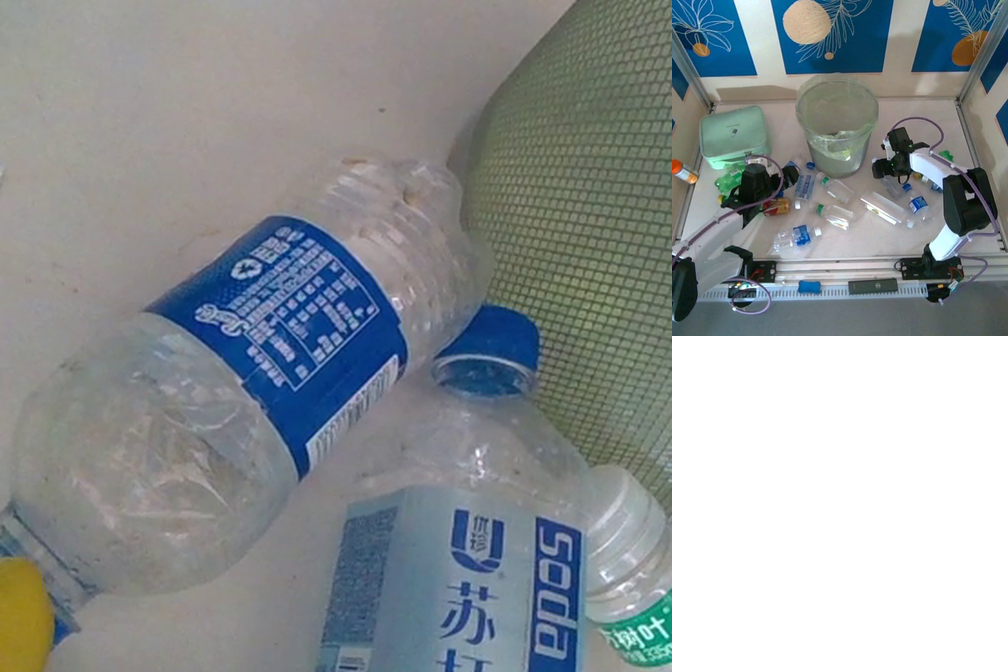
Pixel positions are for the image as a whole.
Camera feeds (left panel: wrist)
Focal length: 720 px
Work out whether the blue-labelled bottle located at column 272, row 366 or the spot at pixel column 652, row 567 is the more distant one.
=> spot at pixel column 652, row 567
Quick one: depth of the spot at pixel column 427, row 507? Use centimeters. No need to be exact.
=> 17
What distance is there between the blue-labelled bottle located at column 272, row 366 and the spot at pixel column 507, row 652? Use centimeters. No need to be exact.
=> 8
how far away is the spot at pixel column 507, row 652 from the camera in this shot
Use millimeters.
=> 158
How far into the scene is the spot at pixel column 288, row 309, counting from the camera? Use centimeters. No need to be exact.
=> 16
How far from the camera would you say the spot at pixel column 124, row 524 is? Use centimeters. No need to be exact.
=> 14
